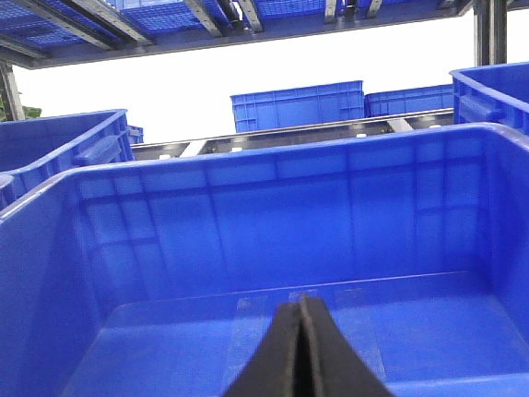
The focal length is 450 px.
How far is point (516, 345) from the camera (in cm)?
37.5
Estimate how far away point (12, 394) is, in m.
0.326
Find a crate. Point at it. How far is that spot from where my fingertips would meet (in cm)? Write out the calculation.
Where the fingertips would meet: at (301, 334), depth ≈ 11.7 cm
Crate: at (336, 102), depth ≈ 130.5 cm
Ahead = object depth − fingertip depth = 130.5 − 11.7 = 118.8 cm
Right of the fingertips ≈ 11.0 cm
Down from the fingertips ≈ -34.9 cm
Straight-line distance = √(ahead² + right² + down²) = √(118.8² + 11.0² + (-34.9)²) = 124.3 cm
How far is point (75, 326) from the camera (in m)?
0.416
